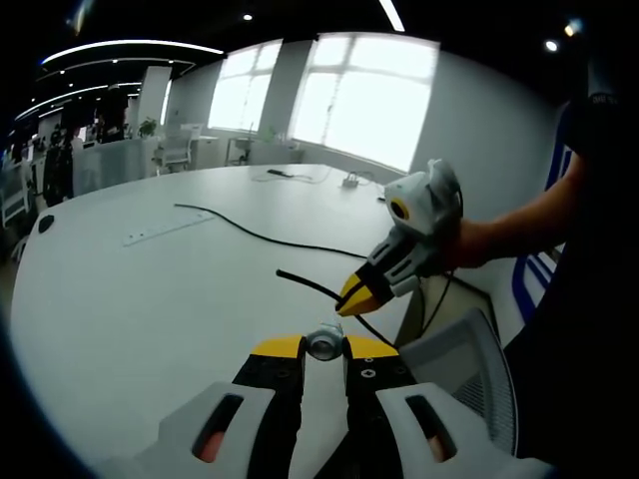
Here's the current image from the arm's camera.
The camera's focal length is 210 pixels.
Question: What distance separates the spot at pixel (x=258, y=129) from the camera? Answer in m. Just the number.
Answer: 3.12

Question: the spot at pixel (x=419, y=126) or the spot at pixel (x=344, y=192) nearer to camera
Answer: spot at pixel (x=344, y=192)

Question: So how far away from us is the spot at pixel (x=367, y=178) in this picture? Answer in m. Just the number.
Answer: 2.48

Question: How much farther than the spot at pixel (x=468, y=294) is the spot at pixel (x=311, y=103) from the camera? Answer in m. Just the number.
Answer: 0.56

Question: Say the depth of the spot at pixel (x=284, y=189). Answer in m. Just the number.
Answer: 1.01

